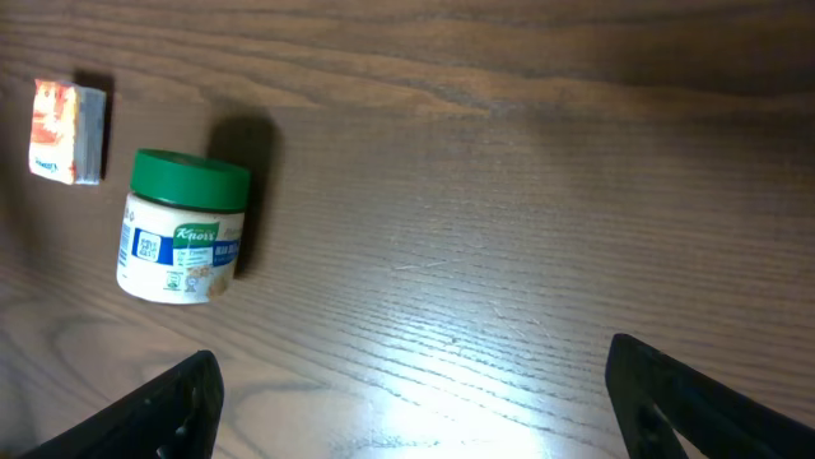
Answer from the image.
Relative to the gripper, the jar is on the left.
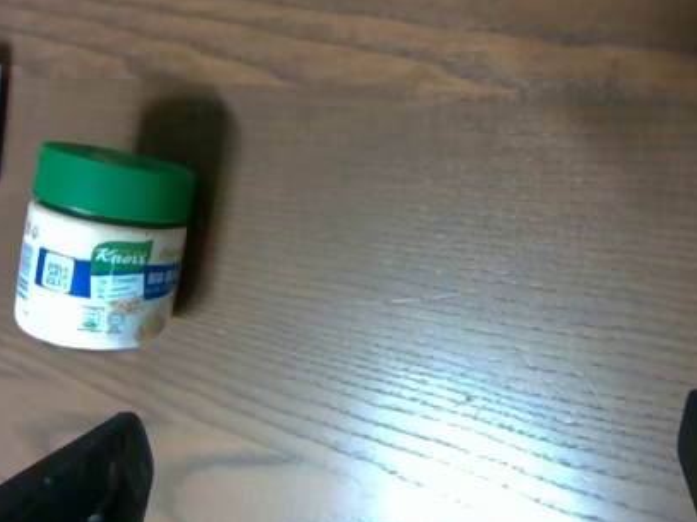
Relative to the gripper, the jar is on the left.
